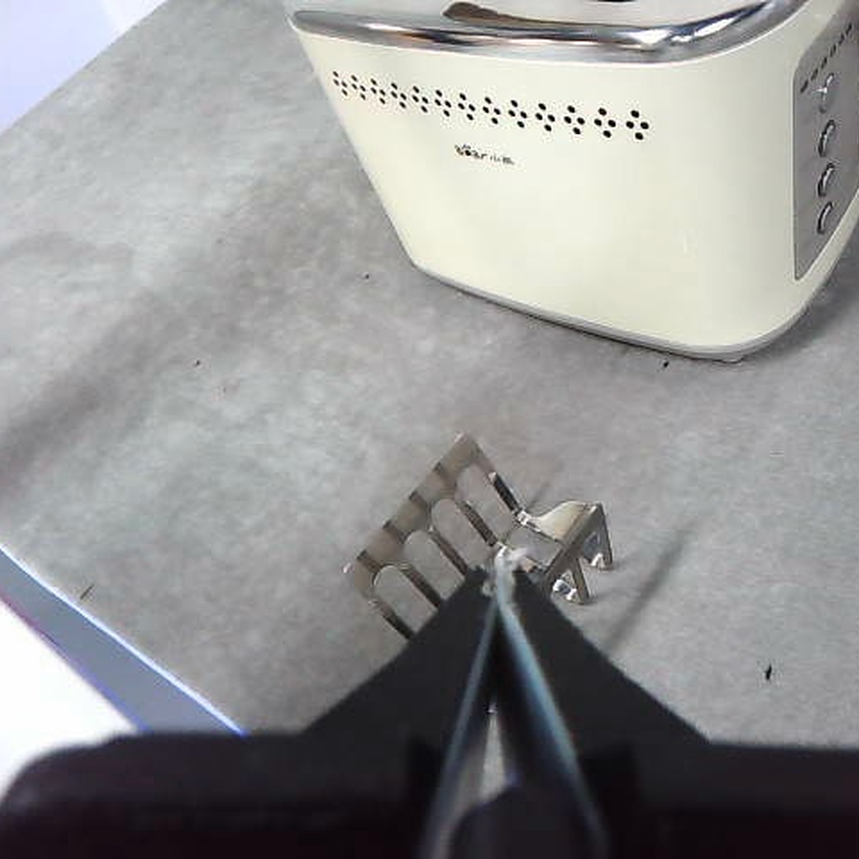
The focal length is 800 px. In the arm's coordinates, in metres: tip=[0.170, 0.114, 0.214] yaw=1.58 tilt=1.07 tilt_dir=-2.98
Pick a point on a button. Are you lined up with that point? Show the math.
Button: at (829, 129)
Where the gripper would land if lowered vertically: (657, 854)
Gap right in the picture ~ 0.108 m
Gap up in the picture ~ 0.232 m
Picture right, in the arm's axes = (cos(yaw), sin(yaw)) = (cos(1.58), sin(1.58)) = (-0.009, 1.000)
Picture up, in the arm's axes = (-sin(yaw), cos(yaw)) = (-1.000, -0.009)
Move = gap right * picture right + gap up * picture up = 0.108 * (-0.009, 1.000) + 0.232 * (-1.000, -0.009) = (-0.233, 0.106) m
New position = tip + move = (0.170, 0.114) + (-0.233, 0.106) = (-0.063, 0.220) m
Distance to move = sqrt((-0.233)**2 + 0.106**2) = 0.256 m
Lined up (within 0.02 m)? 0.256 >= 0.02, so no
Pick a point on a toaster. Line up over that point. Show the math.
Toaster: at (637, 170)
Where the gripper would land if lowered vertically: (657, 854)
Gap right in the picture ~ 0.032 m (measured in the arm's xy plane; from this camera angle, the point appears left of the landing spot)
Gap up in the picture ~ 0.211 m
Picture right, in the arm's axes = (cos(yaw), sin(yaw)) = (cos(1.58), sin(1.58)) = (-0.009, 1.000)
Picture up, in the arm's axes = (-sin(yaw), cos(yaw)) = (-1.000, -0.009)
Move = gap right * picture right + gap up * picture up = 0.032 * (-0.009, 1.000) + 0.211 * (-1.000, -0.009) = (-0.211, 0.030) m
New position = tip + move = (0.170, 0.114) + (-0.211, 0.030) = (-0.041, 0.144) m
Distance to move = sqrt((-0.211)**2 + 0.030**2) = 0.213 m
Lined up before the move (within 0.02 m)? 0.213 >= 0.02, so no
